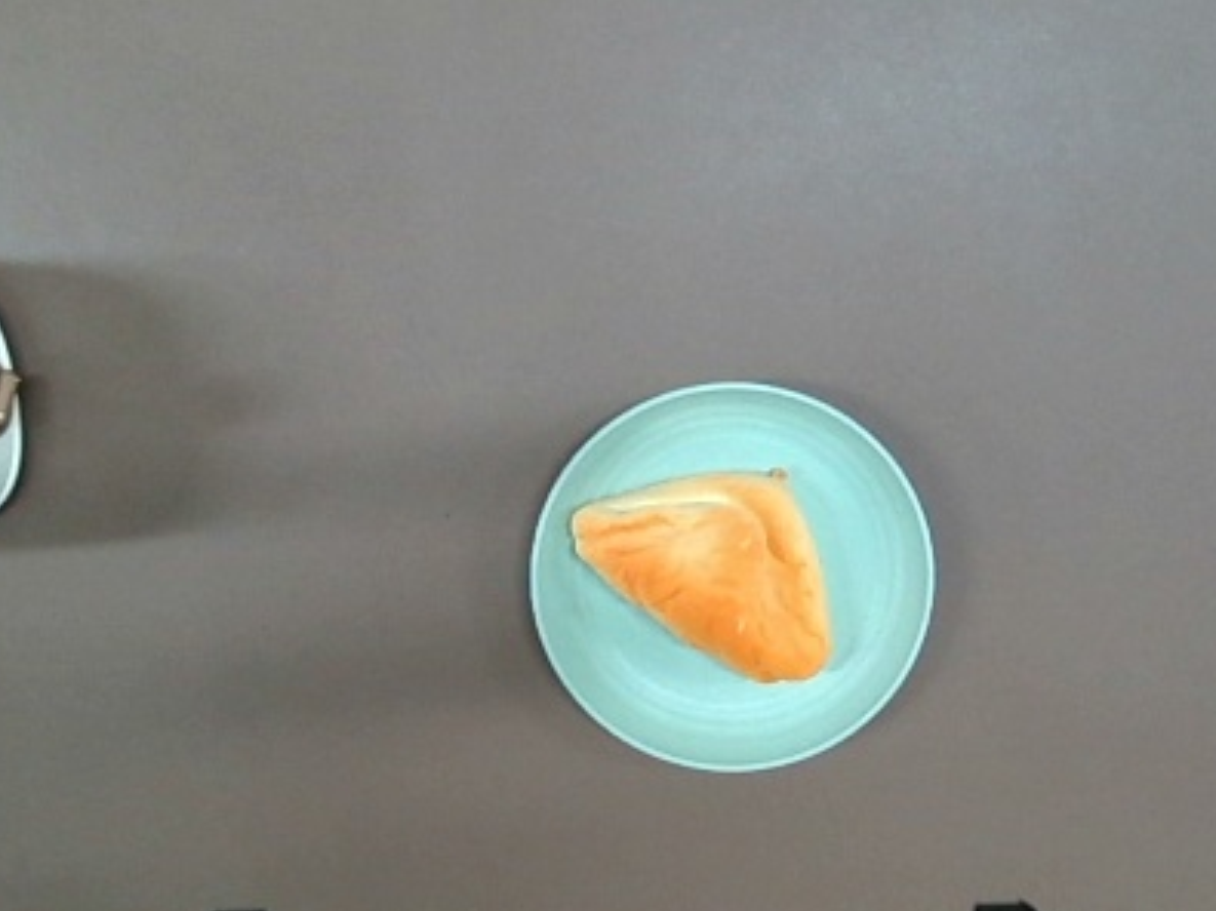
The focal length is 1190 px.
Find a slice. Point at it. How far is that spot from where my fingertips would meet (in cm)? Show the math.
Where the fingertips would meet: at (635, 899), depth ≈ 15.5 cm
Slice: at (712, 552), depth ≈ 56.5 cm
Ahead = object depth − fingertip depth = 56.5 − 15.5 = 41.0 cm
Right of the fingertips ≈ 1.1 cm
Down from the fingertips ≈ -2.4 cm
Distance = √(ahead² + right² + down²) = √(41.0² + 1.1² + (-2.4)²) = 41.1 cm
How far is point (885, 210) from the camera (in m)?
0.575
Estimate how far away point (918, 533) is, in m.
0.589
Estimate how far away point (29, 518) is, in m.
0.609
